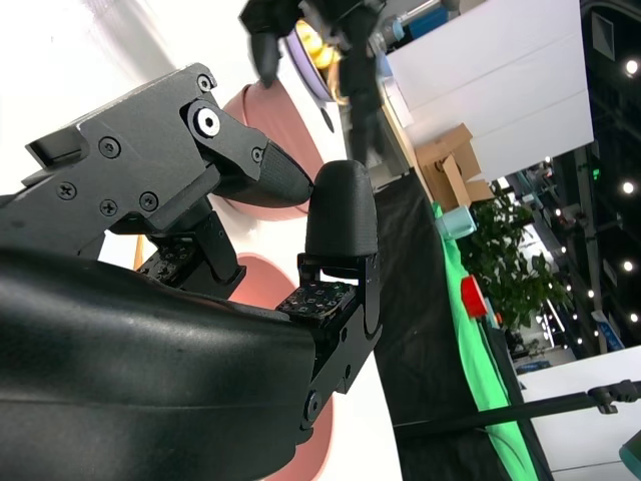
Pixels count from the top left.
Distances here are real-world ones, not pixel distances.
Operator: How much distance lies between the point at (572, 237) and the point at (111, 140), point to point? Roughly is fine.
Robot: 470 cm
Operator: I need the actual distance from the point at (68, 186) to the point at (460, 270), not the on-screen one. Roughly is fine.
Robot: 102 cm
Operator: Seen from the camera, which is farther off, the point at (447, 84) or the point at (460, 270)?
Robot: the point at (447, 84)
Operator: Where along the depth axis is the point at (111, 140), counting from the camera? Roughly is fine.
Robot: 7 cm
Operator: what is distance between the point at (500, 217) and the point at (447, 84)
Roughly is fine.
Robot: 199 cm
Operator: Need depth of the point at (68, 186) from the camera. Roughly is fine.
Robot: 6 cm
